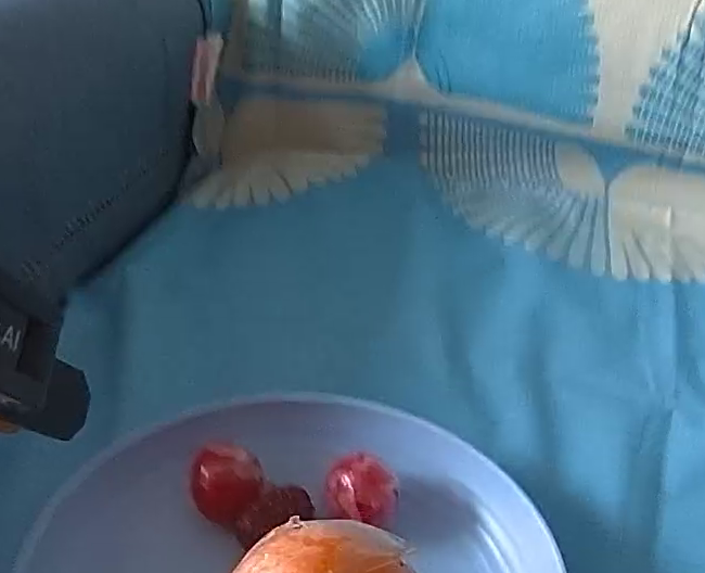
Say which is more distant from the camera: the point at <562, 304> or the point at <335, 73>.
point at <335, 73>
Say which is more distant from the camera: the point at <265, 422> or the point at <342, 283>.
point at <342, 283>
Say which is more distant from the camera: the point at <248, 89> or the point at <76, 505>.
point at <248, 89>
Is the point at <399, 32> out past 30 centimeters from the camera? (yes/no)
yes
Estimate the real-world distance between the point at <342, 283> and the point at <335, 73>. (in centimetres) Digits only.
20.8
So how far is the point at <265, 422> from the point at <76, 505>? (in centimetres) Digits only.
8.8
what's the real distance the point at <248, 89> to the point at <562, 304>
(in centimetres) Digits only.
30.6
